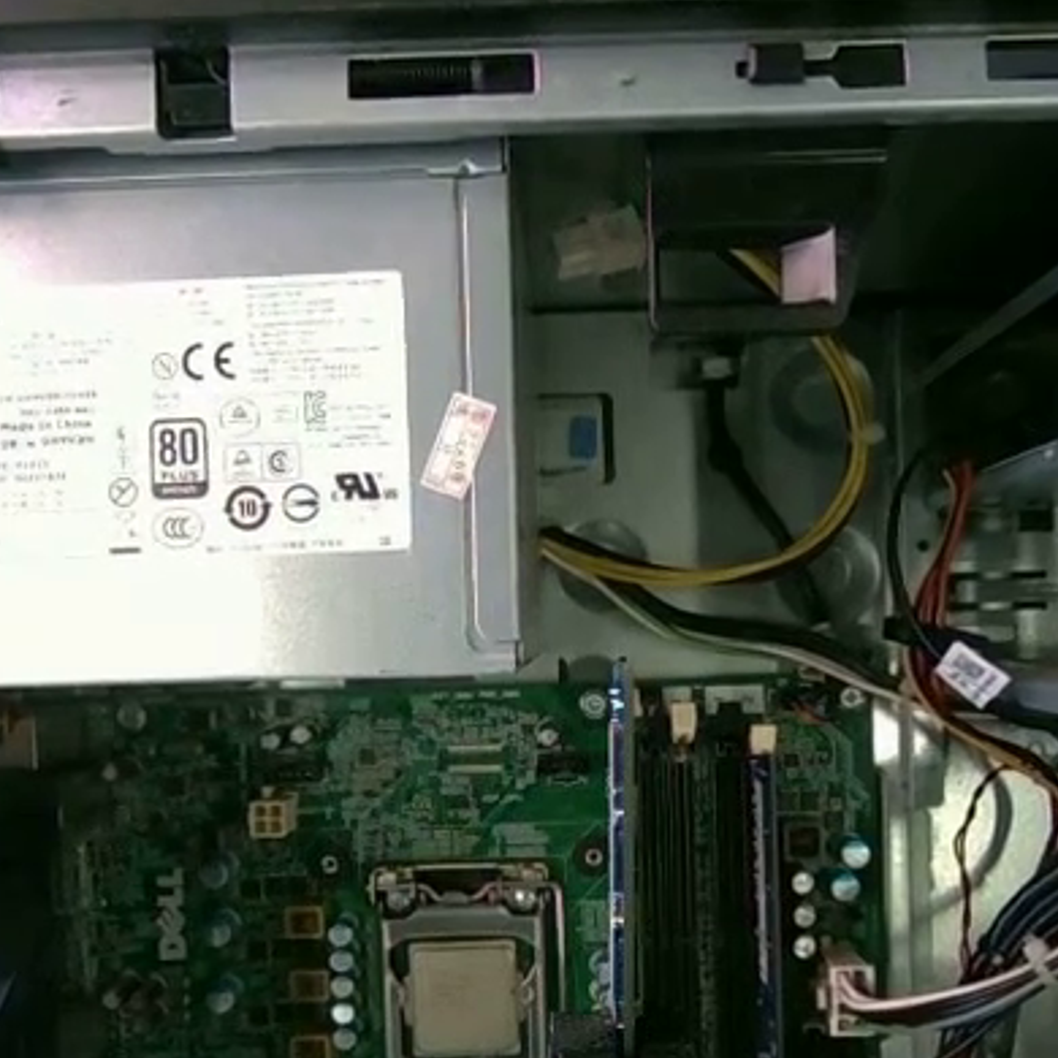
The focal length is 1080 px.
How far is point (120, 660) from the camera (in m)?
0.17
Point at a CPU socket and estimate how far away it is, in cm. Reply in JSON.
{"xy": [470, 929], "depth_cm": 30.0}
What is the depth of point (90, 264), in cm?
16.3
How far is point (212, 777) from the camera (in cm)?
30.6
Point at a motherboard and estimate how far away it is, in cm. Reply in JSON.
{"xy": [337, 902], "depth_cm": 30.4}
